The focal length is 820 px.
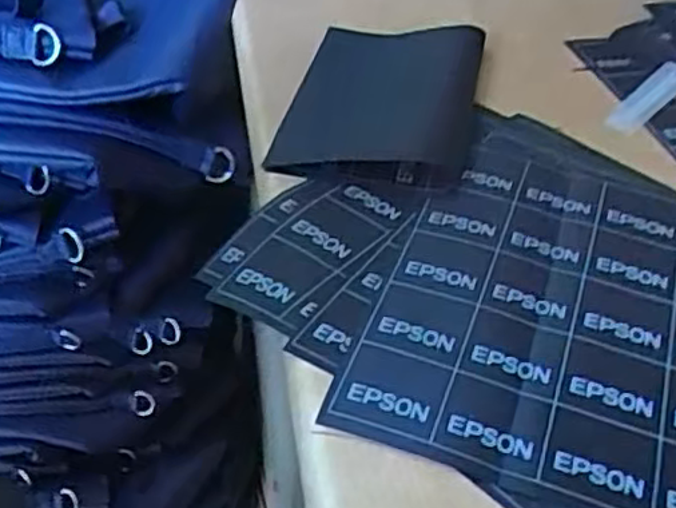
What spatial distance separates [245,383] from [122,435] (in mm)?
150

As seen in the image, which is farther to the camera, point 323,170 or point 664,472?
point 323,170

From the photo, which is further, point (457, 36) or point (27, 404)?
point (27, 404)

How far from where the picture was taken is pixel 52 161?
0.57 m

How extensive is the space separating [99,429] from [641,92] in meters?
0.52

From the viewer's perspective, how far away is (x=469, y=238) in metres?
0.40

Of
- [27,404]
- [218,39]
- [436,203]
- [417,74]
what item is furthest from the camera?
[27,404]

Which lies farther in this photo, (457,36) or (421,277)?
(457,36)

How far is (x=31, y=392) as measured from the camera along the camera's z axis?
693 mm

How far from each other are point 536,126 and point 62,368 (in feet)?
1.45

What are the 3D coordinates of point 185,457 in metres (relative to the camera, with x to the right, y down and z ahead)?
(-0.147, 0.196, 0.772)

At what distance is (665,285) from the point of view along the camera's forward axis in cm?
39.0

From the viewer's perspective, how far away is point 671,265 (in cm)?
40.2

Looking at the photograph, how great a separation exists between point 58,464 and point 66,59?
1.163ft

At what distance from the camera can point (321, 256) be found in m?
0.39

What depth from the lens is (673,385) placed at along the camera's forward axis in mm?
344

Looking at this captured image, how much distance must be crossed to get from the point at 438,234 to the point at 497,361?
81 mm

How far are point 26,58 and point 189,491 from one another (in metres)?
0.42

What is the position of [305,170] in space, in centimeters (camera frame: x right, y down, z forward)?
(-1.7, -4.3, 43.1)

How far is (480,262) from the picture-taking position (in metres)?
0.39

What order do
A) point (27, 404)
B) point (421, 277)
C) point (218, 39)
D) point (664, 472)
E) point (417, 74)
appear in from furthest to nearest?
point (27, 404)
point (218, 39)
point (417, 74)
point (421, 277)
point (664, 472)

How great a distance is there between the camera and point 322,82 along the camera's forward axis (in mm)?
520

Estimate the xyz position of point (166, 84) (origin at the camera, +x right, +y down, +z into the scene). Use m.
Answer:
(-0.117, -0.114, 0.561)
